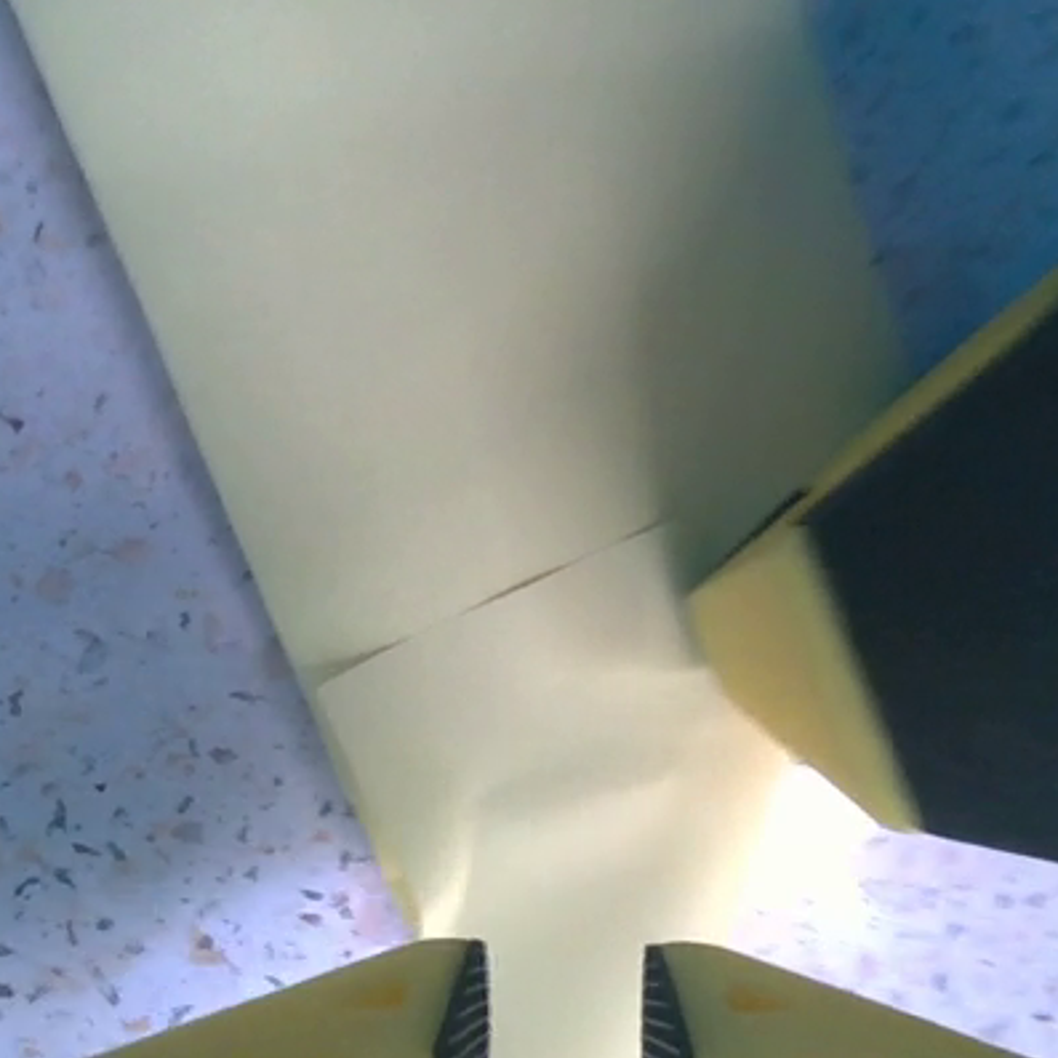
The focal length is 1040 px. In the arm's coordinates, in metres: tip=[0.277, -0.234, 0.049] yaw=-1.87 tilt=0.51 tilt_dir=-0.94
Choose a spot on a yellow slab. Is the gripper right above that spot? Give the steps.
Yellow slab: at (566, 782)
Where the gripper would land: (458, 845)
Offset right in the image ≈ 0.015 m
Offset up in the image ≈ 0.008 m
Image right, in the arm's axes = (cos(yaw), sin(yaw)) = (cos(-1.87), sin(-1.87)) = (-0.295, -0.956)
Image up, in the arm's axes = (-sin(yaw), cos(yaw)) = (0.956, -0.295)
Move = offset right × image right + offset up × image up = 0.015 × (-0.295, -0.956) + 0.008 × (0.956, -0.295) = (0.003, -0.017) m
Goal = tip + move = (0.277, -0.234) + (0.003, -0.017) = (0.280, -0.251) m
Distance to move = √(0.003² + (-0.017)²) = 0.017 m
Lined up (within 0.02 m)? 0.017 < 0.02, so yes
